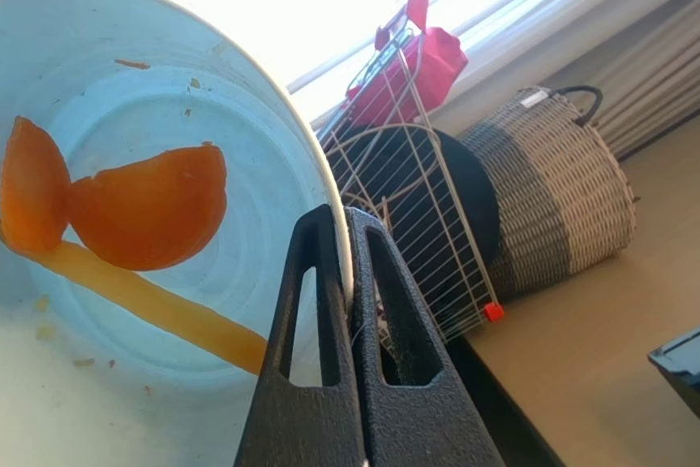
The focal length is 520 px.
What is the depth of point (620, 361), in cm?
85.9
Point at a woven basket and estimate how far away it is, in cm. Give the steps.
Location: (564, 194)
Opposite edges: (516, 94), (574, 273)
Size in the image = √((574 - 516)² + (273 - 94)²) = 188 px
Actual size ≈ 37.8 cm
Distance = focal length × actual size / size in the image = 520 × 37.8 / 188 = 104.6 cm
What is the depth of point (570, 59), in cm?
108.6
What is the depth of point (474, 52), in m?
1.071
